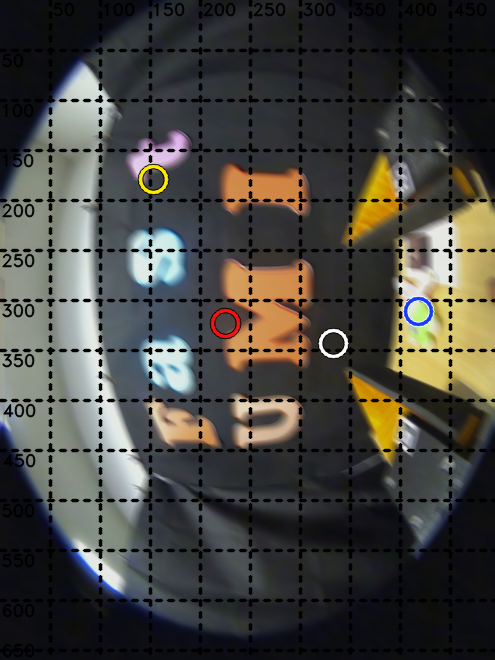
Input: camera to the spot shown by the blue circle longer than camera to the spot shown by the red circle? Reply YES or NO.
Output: NO
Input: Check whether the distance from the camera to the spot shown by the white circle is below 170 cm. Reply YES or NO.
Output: YES
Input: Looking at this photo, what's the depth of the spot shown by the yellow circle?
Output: 60 cm
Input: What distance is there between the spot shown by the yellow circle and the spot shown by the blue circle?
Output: 100 cm
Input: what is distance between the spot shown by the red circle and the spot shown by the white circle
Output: 42 cm
